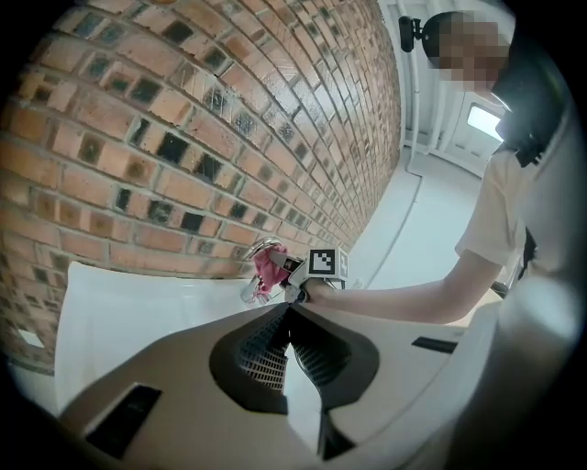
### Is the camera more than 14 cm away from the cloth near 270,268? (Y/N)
Y

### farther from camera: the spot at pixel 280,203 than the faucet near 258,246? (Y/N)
Y

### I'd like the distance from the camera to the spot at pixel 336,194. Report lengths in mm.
~648 mm

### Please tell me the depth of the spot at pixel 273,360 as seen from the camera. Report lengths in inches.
~2.5 in

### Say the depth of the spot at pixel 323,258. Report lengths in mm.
~268 mm

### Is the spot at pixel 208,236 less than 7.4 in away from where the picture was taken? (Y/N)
N

